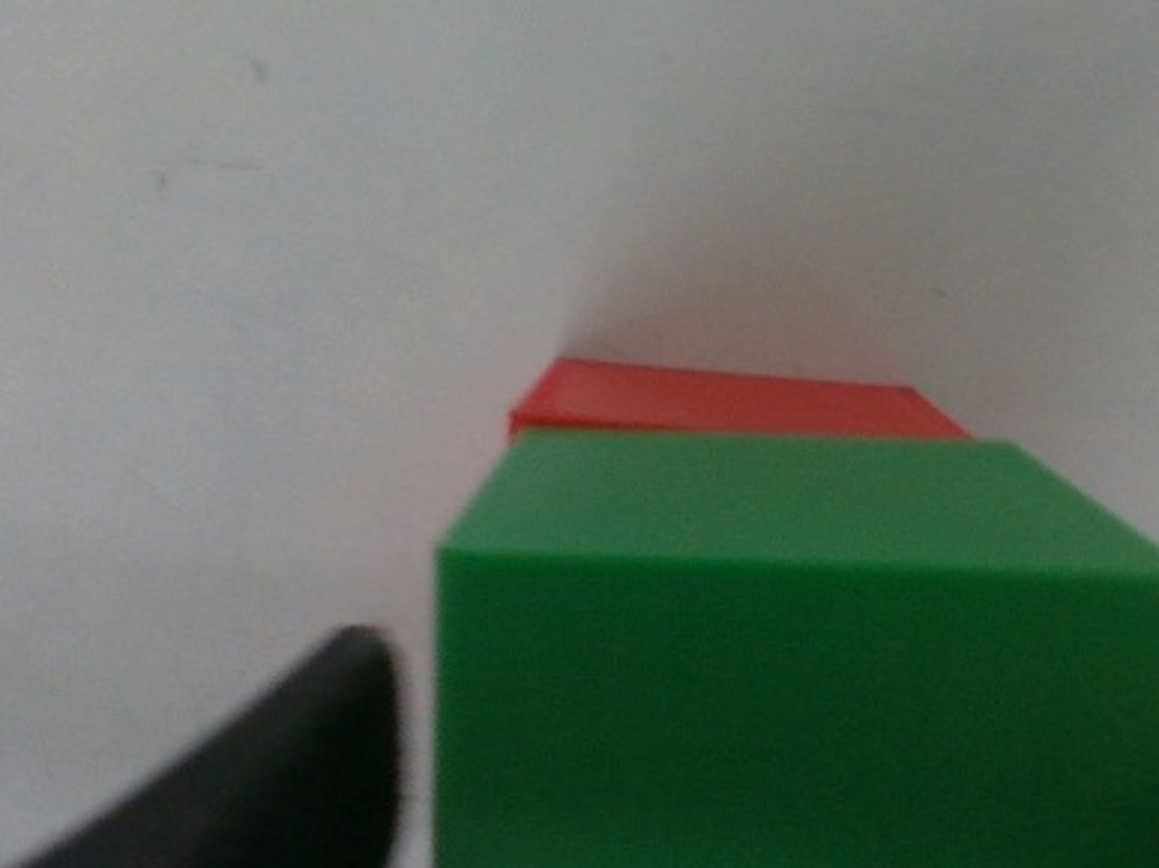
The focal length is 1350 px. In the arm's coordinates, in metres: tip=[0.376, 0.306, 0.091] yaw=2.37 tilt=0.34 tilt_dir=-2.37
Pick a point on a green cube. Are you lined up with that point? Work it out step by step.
Green cube: pixel (816, 671)
Going straight down, the gripper lands at: (734, 743)
Gap right in the picture: about 0.003 m
Gap up in the picture: about 0.013 m
Picture right, in the arm's axes = (cos(yaw), sin(yaw)) = (cos(2.37), sin(2.37)) = (-0.717, 0.697)
Picture up, in the arm's axes = (-sin(yaw), cos(yaw)) = (-0.697, -0.717)
Move = gap right * picture right + gap up * picture up = 0.003 * (-0.717, 0.697) + 0.013 * (-0.697, -0.717) = (-0.011, -0.007) m
New position = tip + move = (0.376, 0.306) + (-0.011, -0.007) = (0.365, 0.299) m
Length of the move = sqrt((-0.011)^2 + (-0.007)^2) = 0.013 m
Lined up (within 0.02 m)? 0.013 < 0.02, so yes
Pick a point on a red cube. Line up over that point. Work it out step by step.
Red cube: pixel (732, 399)
Going straight down, the gripper lands at: (734, 743)
Gap right in the picture: about 0.003 m
Gap up in the picture: about 0.029 m
Picture right, in the arm's axes = (cos(yaw), sin(yaw)) = (cos(2.37), sin(2.37)) = (-0.717, 0.697)
Picture up, in the arm's axes = (-sin(yaw), cos(yaw)) = (-0.697, -0.717)
Move = gap right * picture right + gap up * picture up = 0.003 * (-0.717, 0.697) + 0.029 * (-0.697, -0.717) = (-0.022, -0.019) m
New position = tip + move = (0.376, 0.306) + (-0.022, -0.019) = (0.354, 0.287) m
Length of the move = sqrt((-0.022)^2 + (-0.019)^2) = 0.029 m
Lined up before moving (within 0.02 m)? 0.029 >= 0.02, so no
